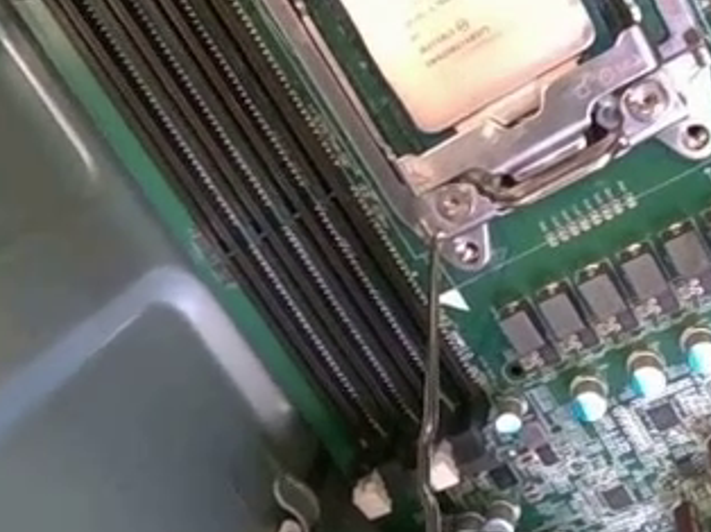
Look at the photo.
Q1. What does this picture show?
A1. It shows a close-up of a green computer motherboard with a processor in its socket and a row of long black memory slots.

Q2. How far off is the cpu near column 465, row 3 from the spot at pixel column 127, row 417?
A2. 4.3in.

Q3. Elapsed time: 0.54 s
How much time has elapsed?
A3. 0.54 s

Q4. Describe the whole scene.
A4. A green circuit board fills most of the view, with a metal-framed processor at the top and long black slots running diagonally beside it. Small electronic parts, including a row of dark square components and some shiny round ones, sit at the lower right. A smooth grey surface covers the left side.

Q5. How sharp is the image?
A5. The image is somewhat soft and blurry, so fine details are hard to read.

